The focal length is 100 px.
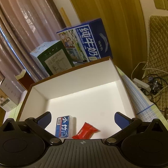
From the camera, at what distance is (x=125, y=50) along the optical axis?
2.101 feet

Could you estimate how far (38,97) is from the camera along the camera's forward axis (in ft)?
1.302

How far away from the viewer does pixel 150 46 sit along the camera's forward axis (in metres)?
0.545

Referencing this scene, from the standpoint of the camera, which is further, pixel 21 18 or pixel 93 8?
pixel 21 18

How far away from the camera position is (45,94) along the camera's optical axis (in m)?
0.417

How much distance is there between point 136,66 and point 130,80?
20.29 inches

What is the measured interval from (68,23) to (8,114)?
881 mm

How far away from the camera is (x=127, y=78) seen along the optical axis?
36.0 centimetres

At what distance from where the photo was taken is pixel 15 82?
4.326 feet

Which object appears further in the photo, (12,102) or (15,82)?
(15,82)

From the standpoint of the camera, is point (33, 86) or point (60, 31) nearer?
point (33, 86)

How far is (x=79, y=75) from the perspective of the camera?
35.0cm

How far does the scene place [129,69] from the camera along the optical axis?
752 mm

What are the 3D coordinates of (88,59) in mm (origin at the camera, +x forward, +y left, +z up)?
(499, -24, 132)

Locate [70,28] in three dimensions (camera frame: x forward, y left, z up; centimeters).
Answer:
(40.9, 6.2, 26.7)

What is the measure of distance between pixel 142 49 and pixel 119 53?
0.261 metres

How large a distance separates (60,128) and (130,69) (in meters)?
0.717
